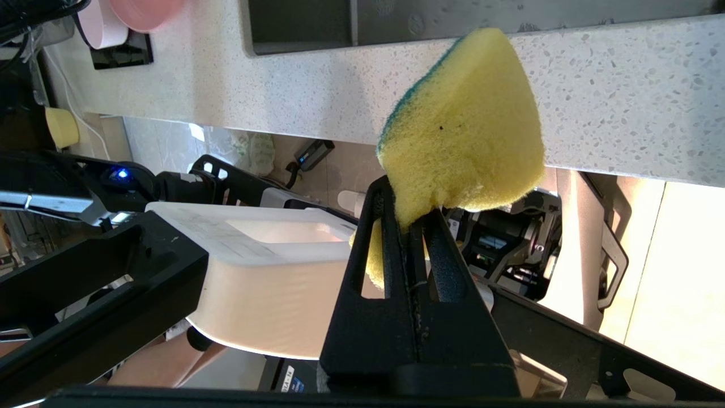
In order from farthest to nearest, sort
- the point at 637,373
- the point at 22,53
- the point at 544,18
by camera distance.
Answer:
the point at 22,53 > the point at 544,18 > the point at 637,373

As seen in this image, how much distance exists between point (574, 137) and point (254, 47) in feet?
1.418

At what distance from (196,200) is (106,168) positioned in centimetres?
13.5

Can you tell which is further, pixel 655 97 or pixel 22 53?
pixel 22 53

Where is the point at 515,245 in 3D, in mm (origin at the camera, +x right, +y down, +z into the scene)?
(427, 109, 1032)

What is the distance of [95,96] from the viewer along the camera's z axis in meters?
0.946

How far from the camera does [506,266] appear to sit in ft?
3.408

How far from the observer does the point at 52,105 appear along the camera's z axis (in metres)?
1.172

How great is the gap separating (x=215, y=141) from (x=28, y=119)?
3.760ft

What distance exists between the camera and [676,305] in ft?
3.401

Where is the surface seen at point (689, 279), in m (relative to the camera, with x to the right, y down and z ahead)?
(0.906, 0.204, 1.007)

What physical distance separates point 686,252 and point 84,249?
132.1 cm

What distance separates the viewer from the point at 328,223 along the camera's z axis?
46.3 cm

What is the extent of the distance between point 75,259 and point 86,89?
97.4cm

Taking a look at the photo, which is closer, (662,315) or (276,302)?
(276,302)

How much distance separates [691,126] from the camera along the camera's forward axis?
0.231 metres

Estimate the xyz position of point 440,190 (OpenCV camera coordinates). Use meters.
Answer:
(0.025, -0.005, 0.119)

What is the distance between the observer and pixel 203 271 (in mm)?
249

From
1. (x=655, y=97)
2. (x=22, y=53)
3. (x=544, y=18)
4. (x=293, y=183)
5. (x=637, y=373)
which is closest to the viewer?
(x=655, y=97)

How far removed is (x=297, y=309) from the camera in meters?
0.298

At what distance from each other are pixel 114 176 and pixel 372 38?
0.460 metres

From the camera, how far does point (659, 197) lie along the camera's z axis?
99.4 cm

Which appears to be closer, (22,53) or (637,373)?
(637,373)
